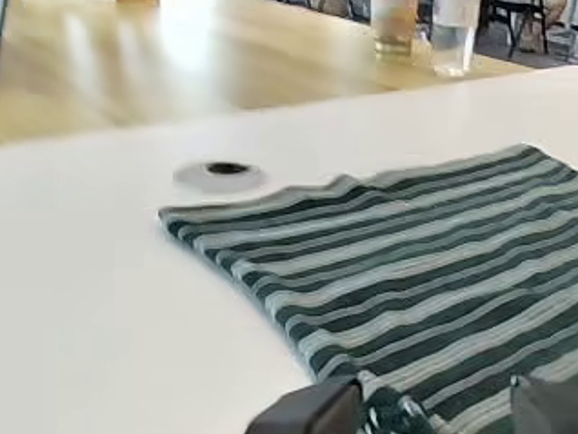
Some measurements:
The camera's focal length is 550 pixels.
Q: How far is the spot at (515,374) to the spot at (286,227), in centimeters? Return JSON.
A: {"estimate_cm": 17.4}
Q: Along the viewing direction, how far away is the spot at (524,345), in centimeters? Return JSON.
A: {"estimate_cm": 24.0}
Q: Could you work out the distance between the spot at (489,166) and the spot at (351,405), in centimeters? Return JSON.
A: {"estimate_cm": 40.9}
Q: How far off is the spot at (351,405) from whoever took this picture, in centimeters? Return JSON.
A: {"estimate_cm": 8.4}
